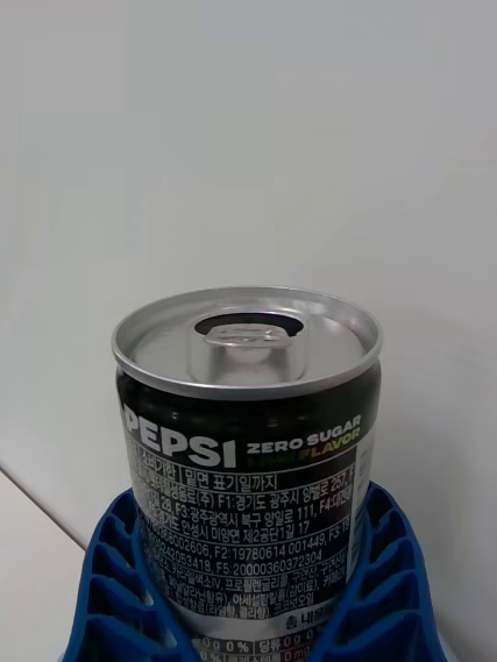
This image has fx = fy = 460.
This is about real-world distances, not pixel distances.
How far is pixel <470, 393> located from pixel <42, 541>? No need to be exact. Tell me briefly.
It's about 20 inches.

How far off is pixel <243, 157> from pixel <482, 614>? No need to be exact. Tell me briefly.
About 8 inches, straight-line.

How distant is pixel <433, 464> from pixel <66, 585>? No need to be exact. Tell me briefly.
My estimate is 17 inches.

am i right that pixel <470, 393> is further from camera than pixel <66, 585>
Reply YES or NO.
NO

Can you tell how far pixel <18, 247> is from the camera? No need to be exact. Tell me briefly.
14 inches or so.

